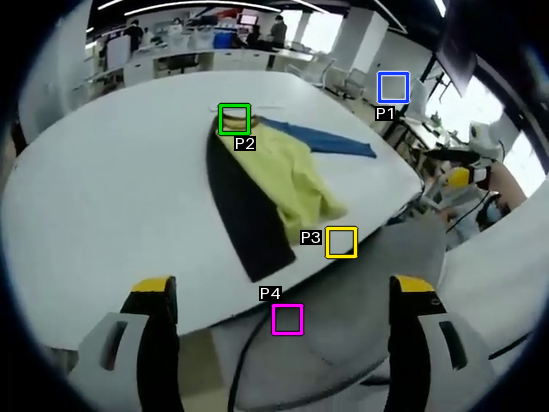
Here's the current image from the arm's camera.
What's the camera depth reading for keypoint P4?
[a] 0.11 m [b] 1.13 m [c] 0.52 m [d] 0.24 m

[d]

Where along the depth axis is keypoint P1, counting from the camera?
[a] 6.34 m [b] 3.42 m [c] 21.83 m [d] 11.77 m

[b]

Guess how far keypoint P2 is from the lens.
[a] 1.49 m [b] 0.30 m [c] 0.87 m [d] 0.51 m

[d]

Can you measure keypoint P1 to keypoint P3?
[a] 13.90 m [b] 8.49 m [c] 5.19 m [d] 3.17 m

[c]

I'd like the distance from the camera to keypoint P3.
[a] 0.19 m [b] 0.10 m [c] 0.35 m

[c]

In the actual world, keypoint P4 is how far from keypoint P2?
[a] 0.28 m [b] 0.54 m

[b]

